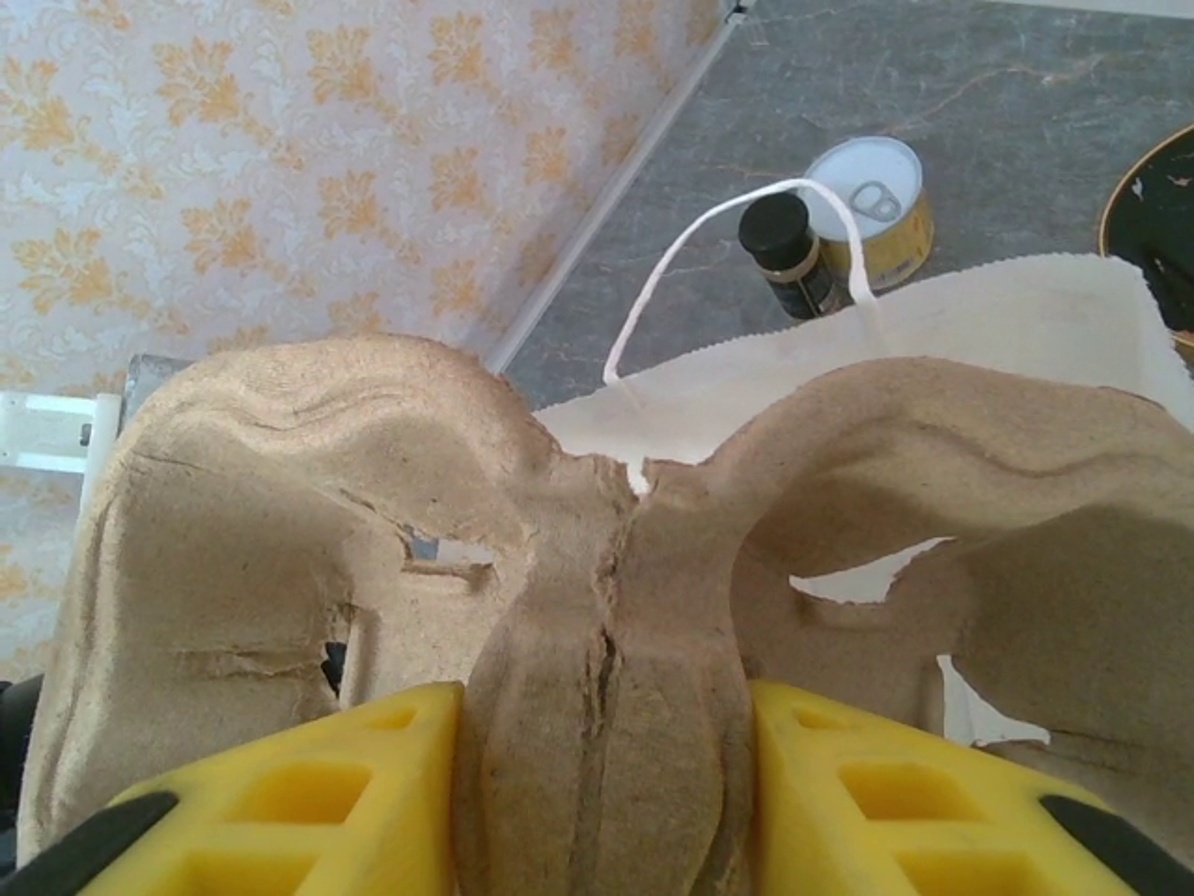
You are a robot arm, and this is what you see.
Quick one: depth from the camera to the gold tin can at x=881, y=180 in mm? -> 442 millimeters
